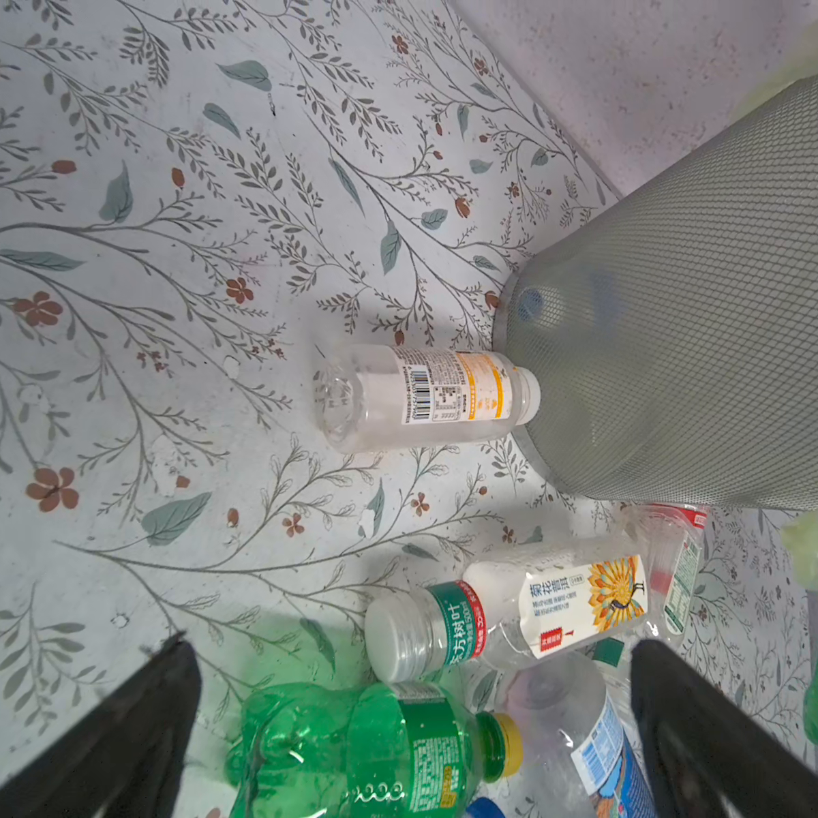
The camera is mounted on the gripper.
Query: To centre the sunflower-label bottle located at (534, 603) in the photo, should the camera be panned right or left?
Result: Right.
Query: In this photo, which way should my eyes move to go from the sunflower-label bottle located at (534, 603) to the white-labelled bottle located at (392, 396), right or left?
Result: Left.
